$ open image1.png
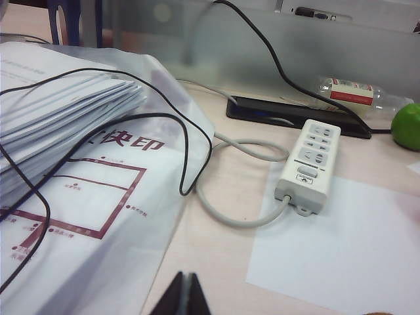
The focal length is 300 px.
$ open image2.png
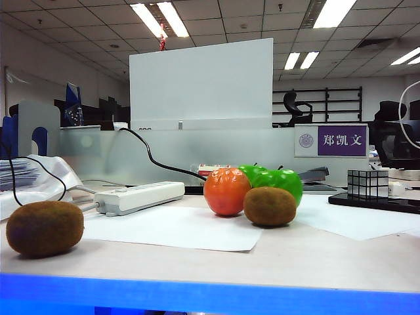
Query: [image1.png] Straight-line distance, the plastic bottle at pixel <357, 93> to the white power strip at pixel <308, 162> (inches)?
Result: 11.4 in.
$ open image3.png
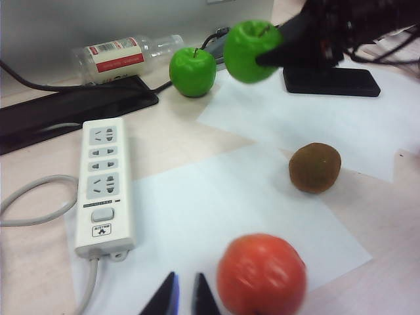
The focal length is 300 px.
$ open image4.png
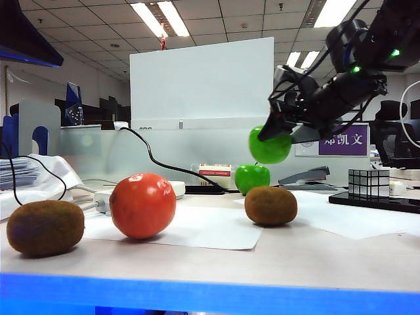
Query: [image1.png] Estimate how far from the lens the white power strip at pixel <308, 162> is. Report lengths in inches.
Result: 14.6 in.
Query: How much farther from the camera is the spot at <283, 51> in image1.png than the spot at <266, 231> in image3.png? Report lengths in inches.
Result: 10.4 in.
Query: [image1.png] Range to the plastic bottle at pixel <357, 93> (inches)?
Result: 22.7 in.
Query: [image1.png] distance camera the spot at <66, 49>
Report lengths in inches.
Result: 18.8 in.
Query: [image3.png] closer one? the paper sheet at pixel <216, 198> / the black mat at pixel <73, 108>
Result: The paper sheet.
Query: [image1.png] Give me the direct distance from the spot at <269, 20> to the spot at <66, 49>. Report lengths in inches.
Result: 14.5 in.
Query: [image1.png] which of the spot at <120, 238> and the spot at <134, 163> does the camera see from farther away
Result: The spot at <134, 163>.
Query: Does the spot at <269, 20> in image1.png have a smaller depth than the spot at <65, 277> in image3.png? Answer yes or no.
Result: No.
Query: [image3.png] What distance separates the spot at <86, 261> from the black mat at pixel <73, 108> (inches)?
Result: 10.3 in.
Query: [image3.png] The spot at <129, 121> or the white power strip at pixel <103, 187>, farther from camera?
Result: The spot at <129, 121>.
